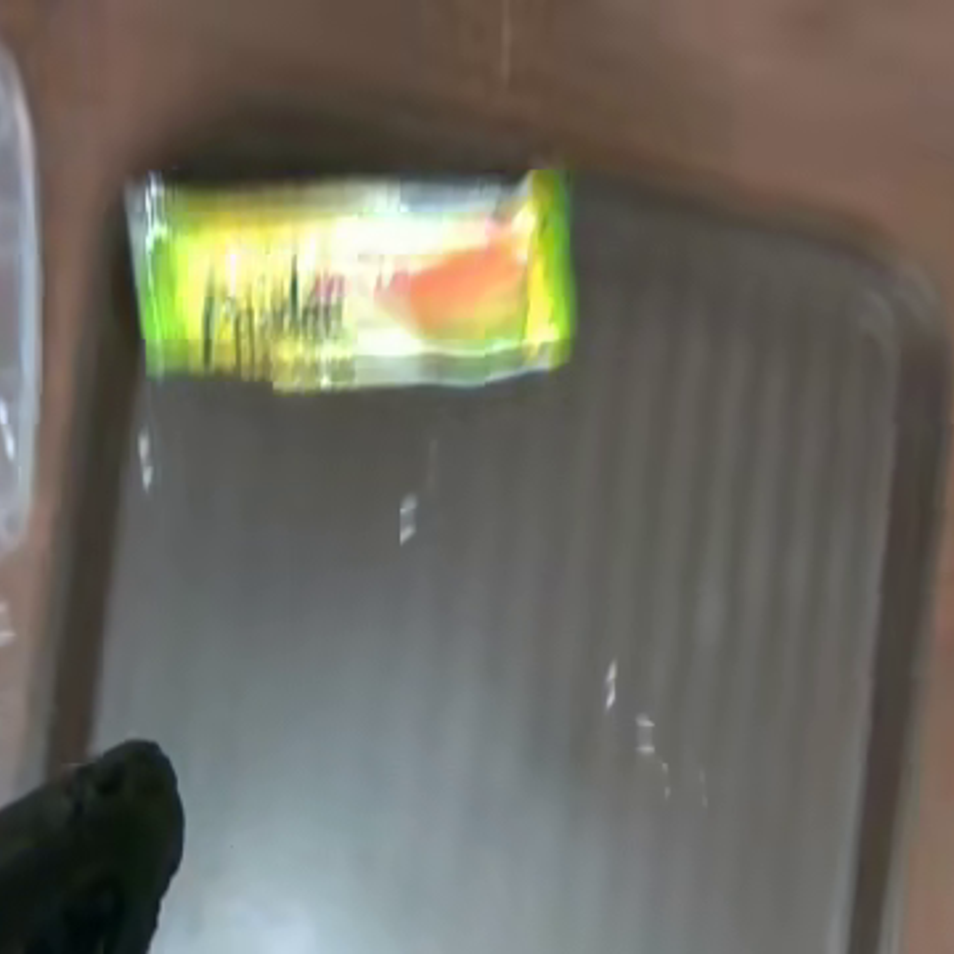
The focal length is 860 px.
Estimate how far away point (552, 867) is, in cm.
30.1
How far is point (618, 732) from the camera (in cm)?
30.9
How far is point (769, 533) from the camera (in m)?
0.33
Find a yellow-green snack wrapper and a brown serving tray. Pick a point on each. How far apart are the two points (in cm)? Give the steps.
Yellow-green snack wrapper: at (361, 274), depth ~ 27.6 cm
Brown serving tray: at (520, 610), depth ~ 29.8 cm
Difference across the image ~ 12.2 cm
Depth difference = 29.8 - 27.6 = 2.2 cm
Distance = sqrt(difference across the image**2 + depth difference**2) = sqrt(12.2**2 + 2.2**2) = 12.4 cm
